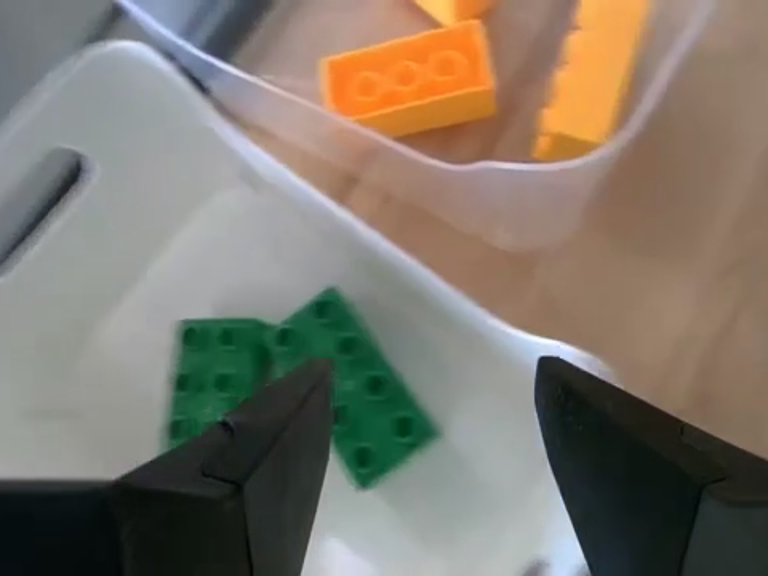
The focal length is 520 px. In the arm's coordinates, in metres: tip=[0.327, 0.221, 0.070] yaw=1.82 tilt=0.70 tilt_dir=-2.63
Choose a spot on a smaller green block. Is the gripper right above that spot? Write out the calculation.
Smaller green block: at (221, 367)
Where the gripper would land: (474, 417)
Gap right in the image: about -0.086 m
Gap up in the image: about 0.016 m
Image right, in the arm's axes = (cos(yaw), sin(yaw)) = (cos(1.82), sin(1.82)) = (-0.247, 0.969)
Image up, in the arm's axes = (-sin(yaw), cos(yaw)) = (-0.969, -0.247)
Move = gap right * image right + gap up * image up = -0.086 * (-0.247, 0.969) + 0.016 * (-0.969, -0.247) = (0.006, -0.087) m
Target = tip + move = (0.327, 0.221) + (0.006, -0.087) = (0.333, 0.134) m
Length of the move = sqrt(0.006^2 + (-0.087)^2) = 0.087 m
Lined up (within 0.02 m)? 0.087 >= 0.02, so no
